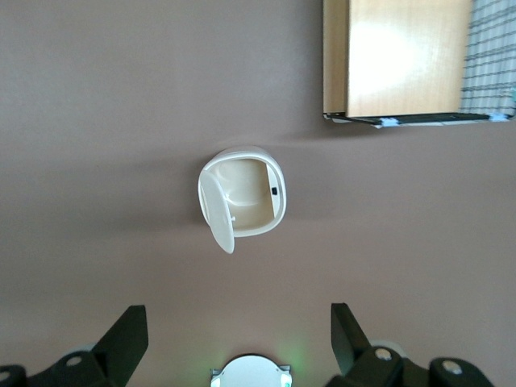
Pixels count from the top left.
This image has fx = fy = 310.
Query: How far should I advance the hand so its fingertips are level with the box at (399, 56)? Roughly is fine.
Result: 11 inches
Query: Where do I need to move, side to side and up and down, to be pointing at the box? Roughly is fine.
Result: 8 inches to the right / 8 inches up
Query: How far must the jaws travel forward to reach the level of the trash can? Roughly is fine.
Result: 16 inches
